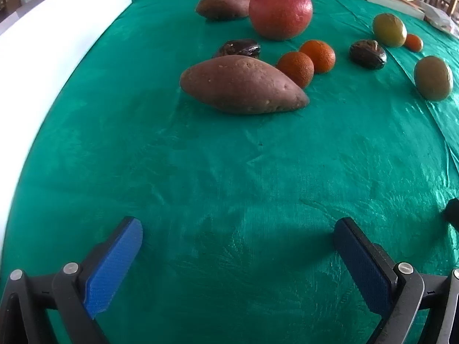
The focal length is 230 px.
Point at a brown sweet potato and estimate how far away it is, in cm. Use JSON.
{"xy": [235, 84], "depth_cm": 13.3}
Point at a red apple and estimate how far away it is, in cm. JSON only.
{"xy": [280, 11], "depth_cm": 18.3}
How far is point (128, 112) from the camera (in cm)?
16.0
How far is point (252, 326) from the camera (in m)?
0.08
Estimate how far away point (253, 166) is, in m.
0.13
